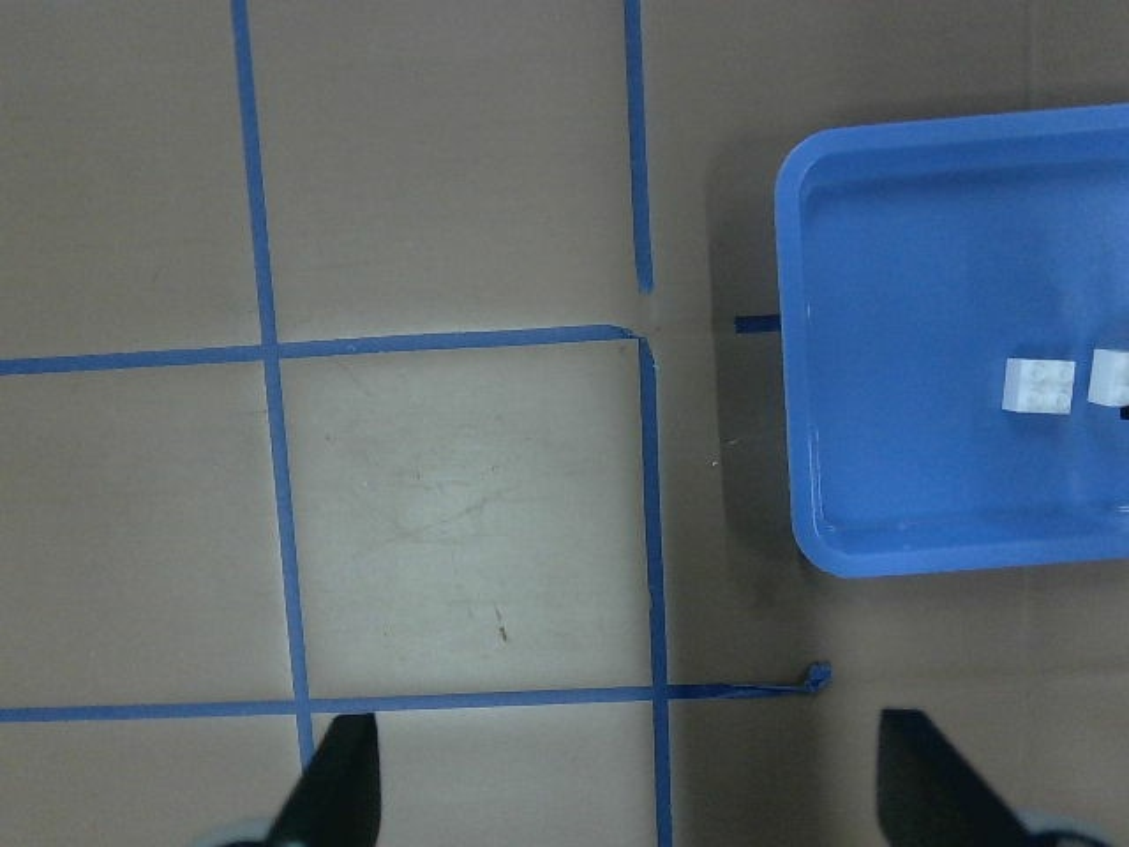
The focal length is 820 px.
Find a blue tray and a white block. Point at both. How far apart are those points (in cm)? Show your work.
Blue tray: pixel (949, 247), depth ~ 50.6 cm
White block: pixel (1036, 383), depth ~ 49.4 cm
Difference in the image plane ~ 9.7 cm
Depth difference = 50.6 - 49.4 = 1.2 cm
Distance = sqrt(difference in the image plane**2 + depth difference**2) = sqrt(9.7**2 + 1.2**2) = 9.8 cm
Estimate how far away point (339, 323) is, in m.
0.52
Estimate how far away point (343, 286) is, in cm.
51.9
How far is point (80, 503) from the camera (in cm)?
53.9
